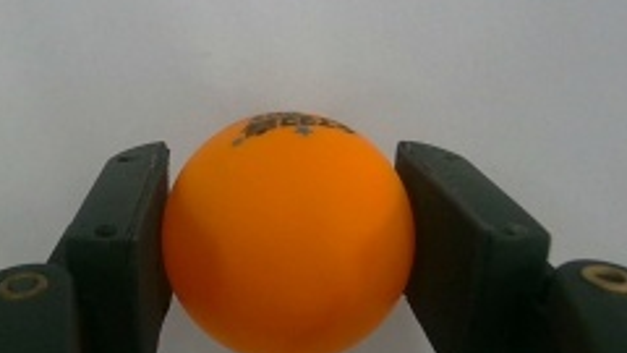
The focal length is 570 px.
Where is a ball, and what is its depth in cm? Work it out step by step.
Location: (286, 220)
Edge pixels: (200, 149), (376, 325)
Apparent span = √((376 - 200)² + (325 - 149)²) = 249 px
Real span ≈ 4.1 cm
Distance = focal length × real span / apparent span = 570 × 4.1 / 249 = 9.4 cm
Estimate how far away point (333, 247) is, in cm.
8.6
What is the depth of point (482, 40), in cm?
12.7
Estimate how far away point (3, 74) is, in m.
0.133
